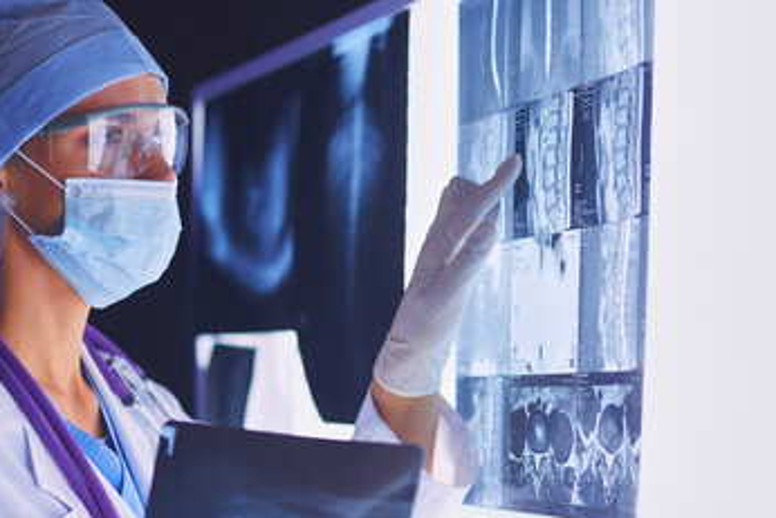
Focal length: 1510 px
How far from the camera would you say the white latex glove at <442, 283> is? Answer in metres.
Approximately 1.177 meters.
